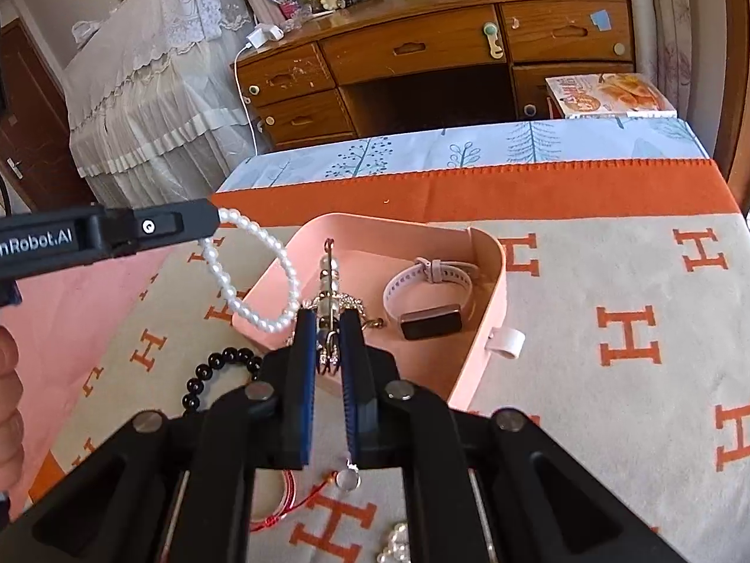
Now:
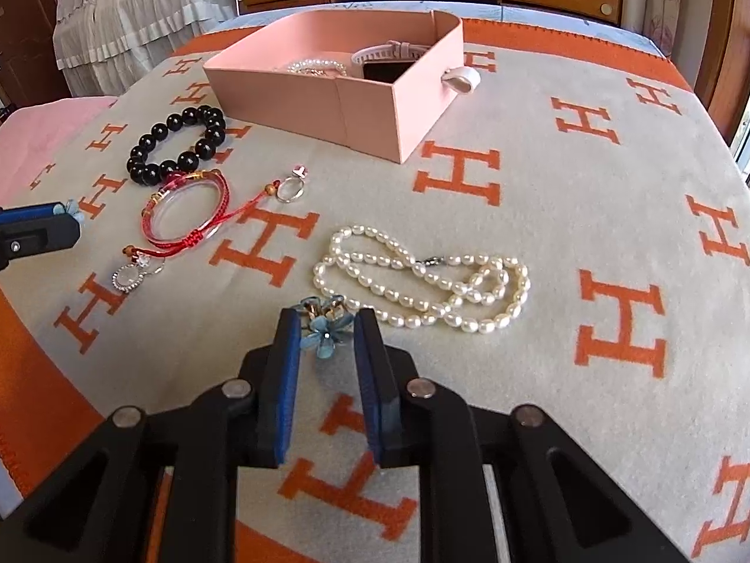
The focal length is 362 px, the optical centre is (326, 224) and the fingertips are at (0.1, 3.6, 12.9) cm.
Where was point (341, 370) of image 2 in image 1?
out of view
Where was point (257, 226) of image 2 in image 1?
[324, 513]
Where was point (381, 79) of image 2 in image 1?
[423, 337]
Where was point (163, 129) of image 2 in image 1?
[207, 370]
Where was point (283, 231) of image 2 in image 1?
[347, 520]
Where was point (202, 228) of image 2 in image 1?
[276, 513]
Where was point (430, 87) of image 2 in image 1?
[476, 359]
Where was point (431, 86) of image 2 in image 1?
[477, 357]
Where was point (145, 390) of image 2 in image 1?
out of view
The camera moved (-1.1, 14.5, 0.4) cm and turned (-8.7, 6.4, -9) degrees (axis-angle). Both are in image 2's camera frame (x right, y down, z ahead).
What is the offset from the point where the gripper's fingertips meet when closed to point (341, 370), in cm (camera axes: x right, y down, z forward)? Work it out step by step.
Match in image 1: out of view, so can't triangulate
Depth ≈ 12.9 cm
Right of the camera ≈ 0.6 cm
Down from the camera ≈ 5.5 cm
Offset = (right, down, depth) − fingertips = (0.6, 5.5, 12.9) − (0.1, 3.6, 12.9) = (0.5, 1.9, 0.0) cm
Would closing now pinch that exact spot? maybe
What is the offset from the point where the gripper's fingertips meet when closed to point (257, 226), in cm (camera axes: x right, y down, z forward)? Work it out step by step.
Match in image 1: (324, 513)
Lens distortion: too large to triangulate
Depth ≈ 18.9 cm
Right of the camera = (x − centre x) × depth / focal length = (257 − 326) × 18.9 / 362 = -3.6 cm
Down from the camera = (y − centre y) × depth / focal length = (226 − 224) × 18.9 / 362 = 0.1 cm
Offset = (right, down, depth) − fingertips = (-3.6, 0.1, 18.9) − (0.1, 3.6, 12.9) = (-3.7, -3.5, 6.0) cm
Would closing now pinch that exact spot? no
